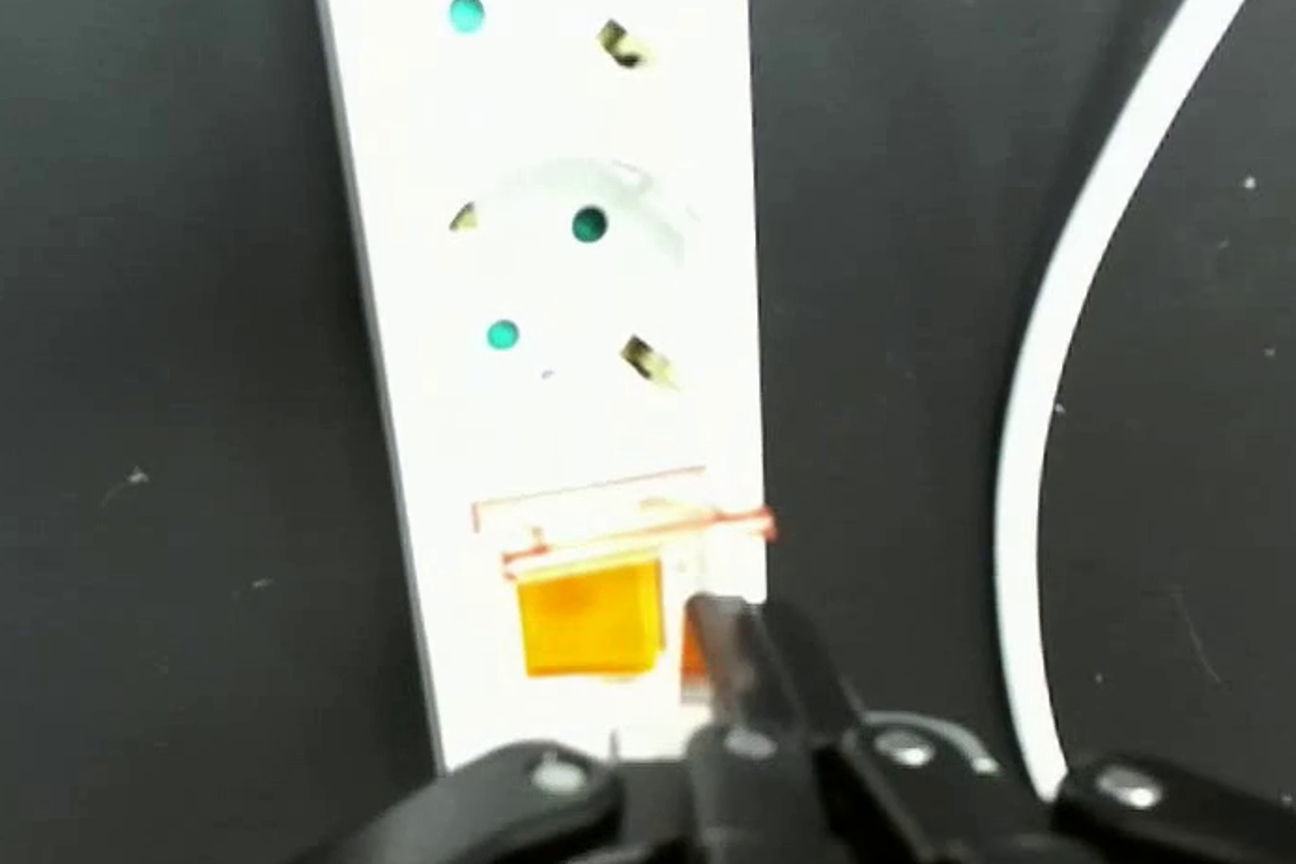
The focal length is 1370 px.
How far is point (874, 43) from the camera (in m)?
0.20
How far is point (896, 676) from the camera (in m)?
0.25
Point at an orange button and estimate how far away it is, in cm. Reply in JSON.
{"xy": [593, 612], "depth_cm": 19.0}
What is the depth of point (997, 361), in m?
0.23
